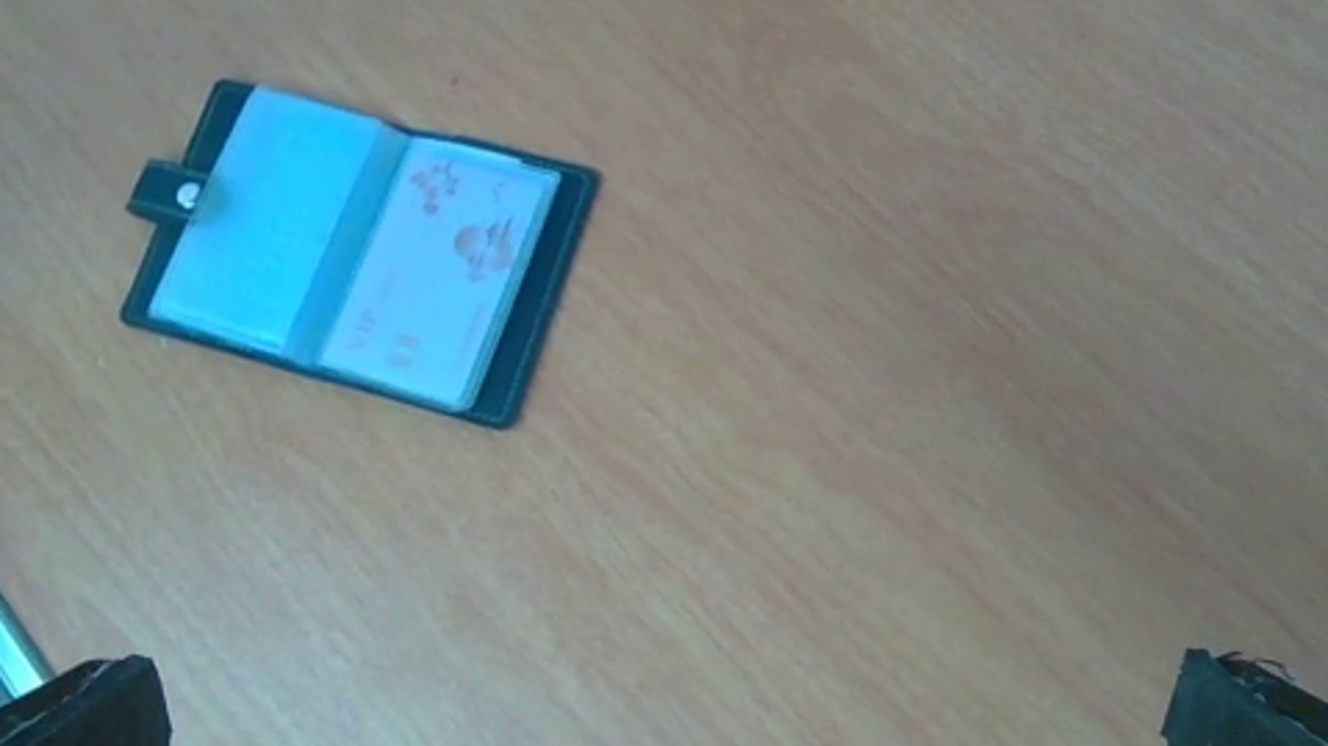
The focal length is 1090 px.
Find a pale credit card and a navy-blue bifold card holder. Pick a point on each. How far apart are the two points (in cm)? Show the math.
Pale credit card: at (422, 317), depth ≈ 38.6 cm
Navy-blue bifold card holder: at (347, 248), depth ≈ 39.8 cm
Gap across the image ≈ 3.9 cm
Depth gap = 39.8 - 38.6 = 1.2 cm
Distance = sqrt(gap across the image^2 + depth gap^2) = sqrt(3.9^2 + 1.2^2) = 4.1 cm
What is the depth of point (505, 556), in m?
0.37
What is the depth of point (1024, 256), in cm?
38.2
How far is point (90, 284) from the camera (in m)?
0.41
